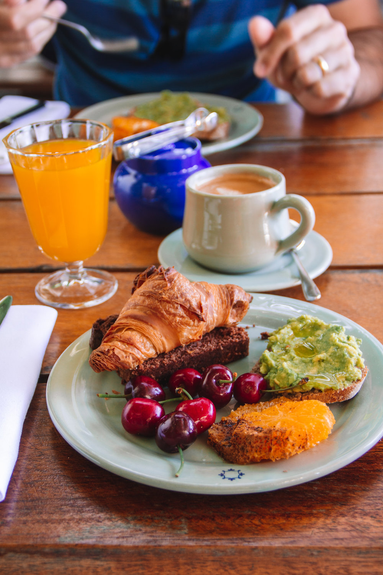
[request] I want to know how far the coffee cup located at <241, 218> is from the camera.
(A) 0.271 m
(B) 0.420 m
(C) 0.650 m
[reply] C
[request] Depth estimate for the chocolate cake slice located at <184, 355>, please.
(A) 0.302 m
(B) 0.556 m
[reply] B
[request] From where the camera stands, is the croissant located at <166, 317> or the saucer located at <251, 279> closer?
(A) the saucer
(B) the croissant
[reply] B
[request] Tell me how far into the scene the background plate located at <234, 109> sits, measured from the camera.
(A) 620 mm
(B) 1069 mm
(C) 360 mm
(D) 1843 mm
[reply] B
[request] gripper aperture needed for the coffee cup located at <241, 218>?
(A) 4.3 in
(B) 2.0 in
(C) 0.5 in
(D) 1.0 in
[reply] A
